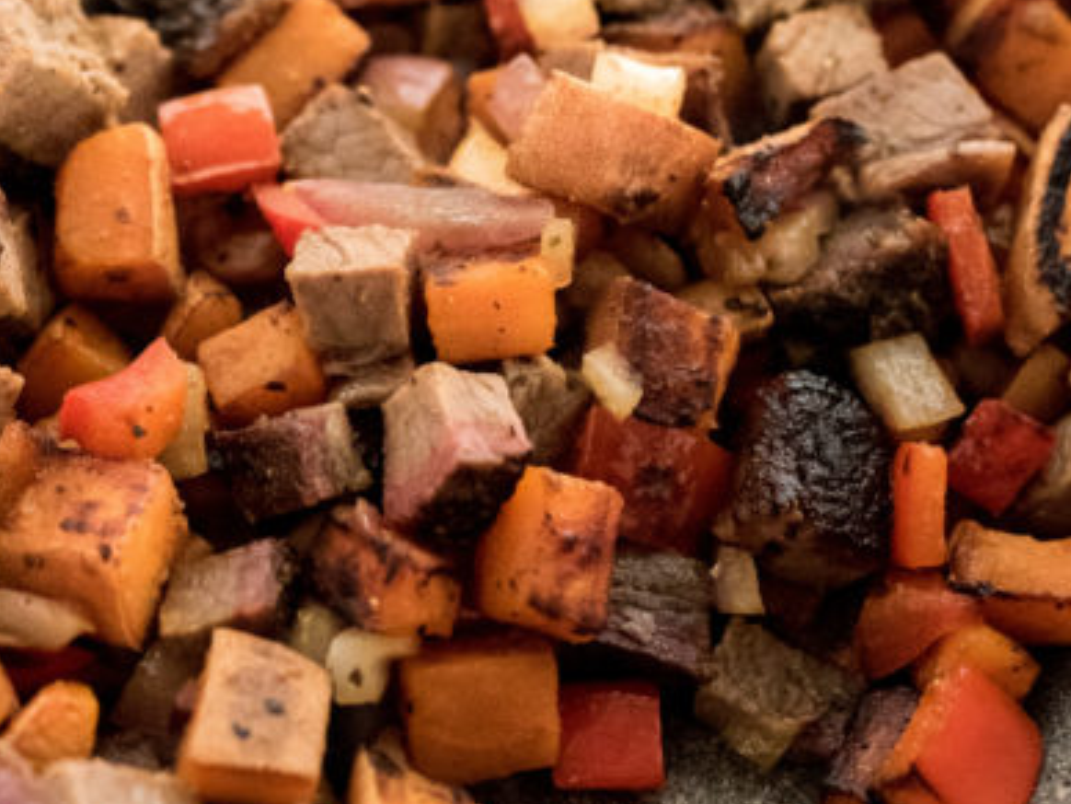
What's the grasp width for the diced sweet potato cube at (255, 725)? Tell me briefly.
Just about 16 mm.
